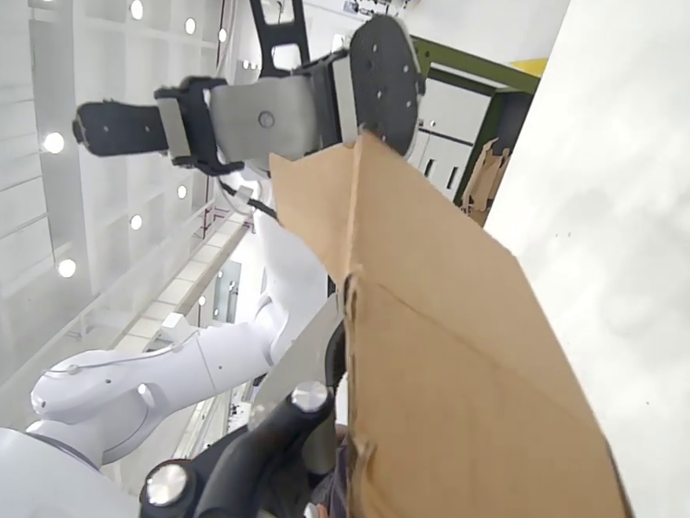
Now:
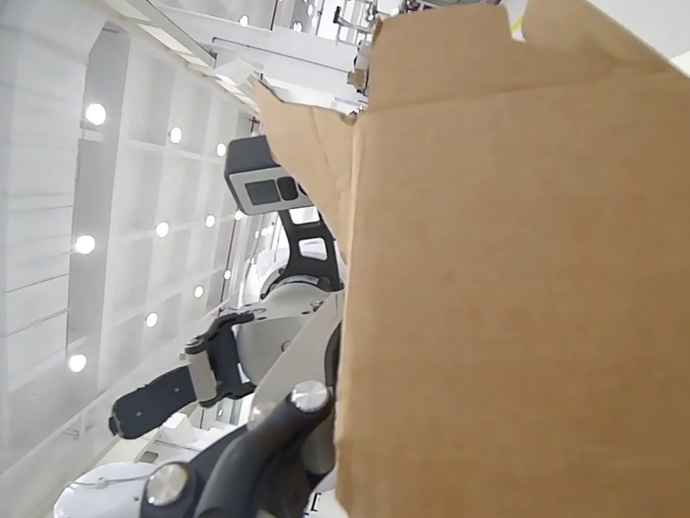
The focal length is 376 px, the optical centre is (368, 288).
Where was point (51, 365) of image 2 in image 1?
[41, 272]
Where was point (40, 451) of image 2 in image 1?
[45, 352]
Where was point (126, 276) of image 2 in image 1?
[103, 176]
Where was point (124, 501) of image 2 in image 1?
[98, 384]
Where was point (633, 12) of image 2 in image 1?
out of view
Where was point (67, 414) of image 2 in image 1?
[66, 317]
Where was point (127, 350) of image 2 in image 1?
[116, 254]
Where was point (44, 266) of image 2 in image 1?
[14, 167]
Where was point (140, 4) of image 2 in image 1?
out of view
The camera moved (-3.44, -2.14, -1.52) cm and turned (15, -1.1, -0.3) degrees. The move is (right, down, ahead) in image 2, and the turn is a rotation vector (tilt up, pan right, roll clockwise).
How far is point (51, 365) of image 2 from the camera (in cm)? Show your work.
Match in image 1: (41, 272)
Lens distortion: too large to triangulate
Depth ≈ 426.3 cm
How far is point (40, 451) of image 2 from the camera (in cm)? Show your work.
Match in image 1: (45, 352)
Lens distortion: too large to triangulate
Depth ≈ 409.6 cm
